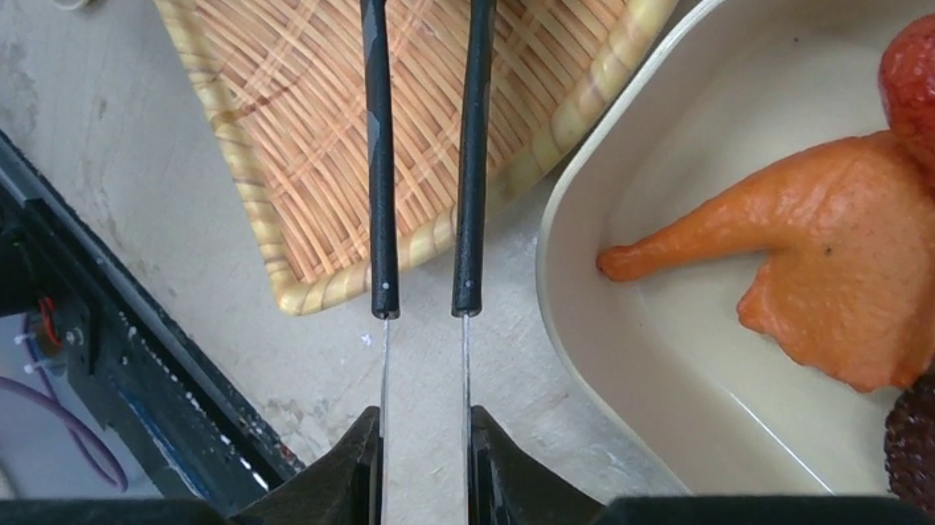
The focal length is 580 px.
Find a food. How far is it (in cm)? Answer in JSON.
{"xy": [869, 271], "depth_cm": 10.8}
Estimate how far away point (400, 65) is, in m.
0.185
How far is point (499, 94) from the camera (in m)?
0.162
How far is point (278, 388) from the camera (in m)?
0.301
